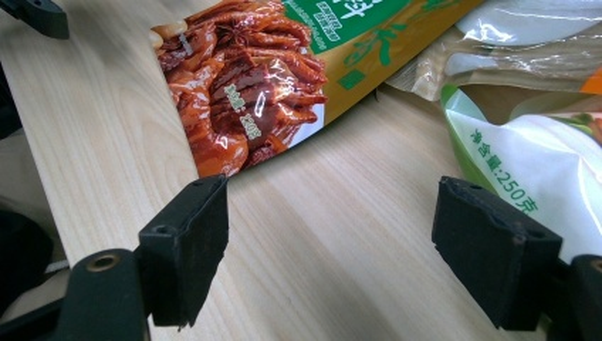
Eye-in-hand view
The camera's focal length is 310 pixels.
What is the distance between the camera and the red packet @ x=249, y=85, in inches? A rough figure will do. 8 in
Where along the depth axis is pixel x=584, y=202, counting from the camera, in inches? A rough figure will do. 4 in
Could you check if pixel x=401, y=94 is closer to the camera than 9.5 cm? no
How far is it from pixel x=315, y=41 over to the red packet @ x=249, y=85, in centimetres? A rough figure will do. 6 cm
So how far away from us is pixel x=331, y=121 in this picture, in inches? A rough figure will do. 7 in
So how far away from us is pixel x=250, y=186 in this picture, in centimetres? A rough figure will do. 17 cm
